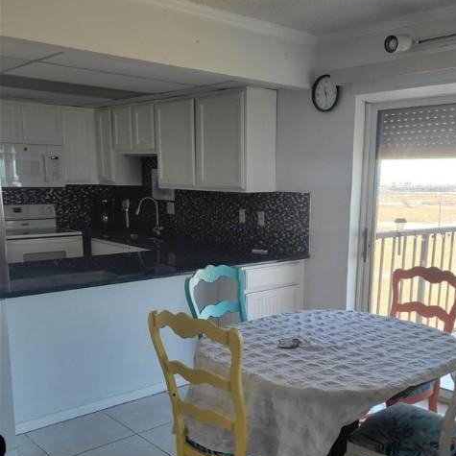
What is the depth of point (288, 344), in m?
2.311
